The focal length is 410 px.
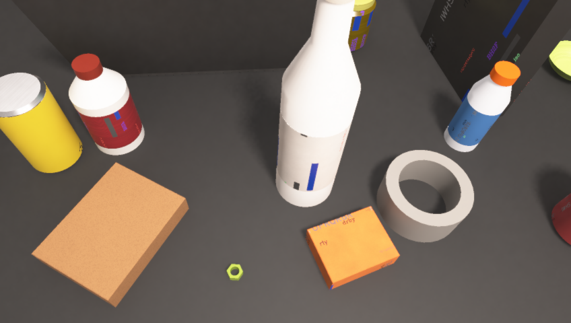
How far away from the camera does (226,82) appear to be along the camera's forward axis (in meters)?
0.640

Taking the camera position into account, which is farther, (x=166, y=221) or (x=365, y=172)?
(x=365, y=172)

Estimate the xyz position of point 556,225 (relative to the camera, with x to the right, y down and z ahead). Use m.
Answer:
(0.345, 0.082, 0.519)

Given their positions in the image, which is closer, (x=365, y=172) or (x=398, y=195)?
(x=398, y=195)

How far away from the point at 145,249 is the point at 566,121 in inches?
25.07

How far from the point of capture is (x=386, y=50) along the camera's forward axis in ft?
2.296

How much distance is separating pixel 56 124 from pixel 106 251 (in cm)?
16.4

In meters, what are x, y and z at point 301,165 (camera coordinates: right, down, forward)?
(0.018, 0.004, 0.447)

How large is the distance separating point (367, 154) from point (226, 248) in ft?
0.773

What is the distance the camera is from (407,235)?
1.650 feet

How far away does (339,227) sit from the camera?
483mm

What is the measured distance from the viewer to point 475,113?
528 mm

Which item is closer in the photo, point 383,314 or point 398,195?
point 383,314

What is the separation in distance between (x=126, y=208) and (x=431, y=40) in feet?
1.804

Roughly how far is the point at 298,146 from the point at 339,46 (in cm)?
12.1

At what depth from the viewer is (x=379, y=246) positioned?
18.59 inches

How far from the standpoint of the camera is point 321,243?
0.471m

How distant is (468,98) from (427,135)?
0.287ft

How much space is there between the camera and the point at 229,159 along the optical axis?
1.839ft

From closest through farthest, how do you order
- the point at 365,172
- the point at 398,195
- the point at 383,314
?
the point at 383,314 → the point at 398,195 → the point at 365,172

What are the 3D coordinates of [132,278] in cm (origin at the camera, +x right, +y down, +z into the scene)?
(-17.0, 13.0, 45.3)

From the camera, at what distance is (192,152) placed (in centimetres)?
56.4

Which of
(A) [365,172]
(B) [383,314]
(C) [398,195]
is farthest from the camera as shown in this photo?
(A) [365,172]
